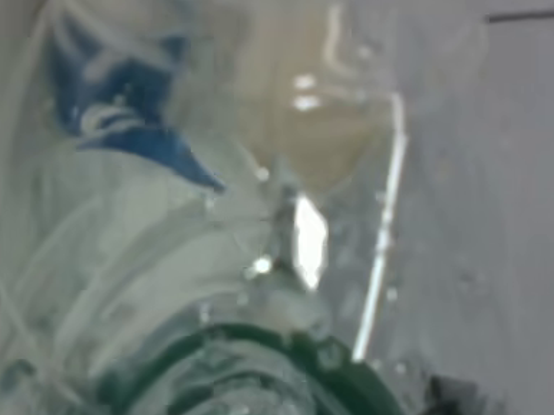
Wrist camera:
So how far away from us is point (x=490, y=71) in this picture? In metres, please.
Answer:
~0.296 m.
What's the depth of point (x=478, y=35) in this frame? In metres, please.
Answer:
~0.295 m.
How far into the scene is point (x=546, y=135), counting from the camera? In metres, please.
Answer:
~0.300 m.
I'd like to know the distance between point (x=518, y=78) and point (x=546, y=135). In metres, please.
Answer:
~0.022 m.
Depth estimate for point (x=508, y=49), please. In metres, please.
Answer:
~0.294 m.
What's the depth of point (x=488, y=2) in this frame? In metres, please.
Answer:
~0.293 m.
